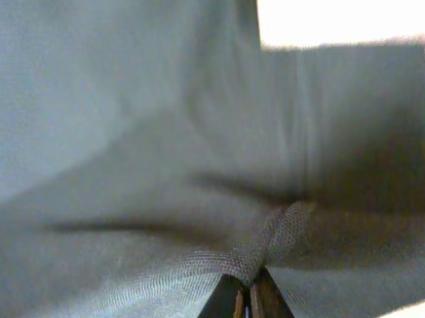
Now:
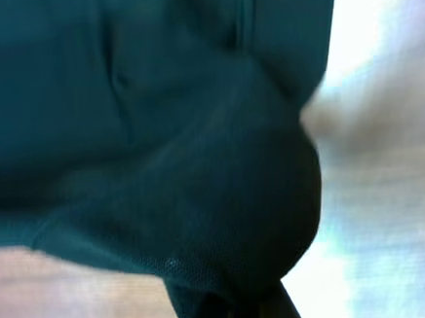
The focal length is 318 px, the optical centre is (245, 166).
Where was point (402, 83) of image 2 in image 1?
out of view
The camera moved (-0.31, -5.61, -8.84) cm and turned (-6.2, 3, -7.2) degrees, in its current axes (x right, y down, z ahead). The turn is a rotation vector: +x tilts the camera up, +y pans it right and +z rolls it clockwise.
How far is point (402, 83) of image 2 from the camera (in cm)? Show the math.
In image 1: out of view, so can't triangulate
Estimated depth ≈ 20.8 cm
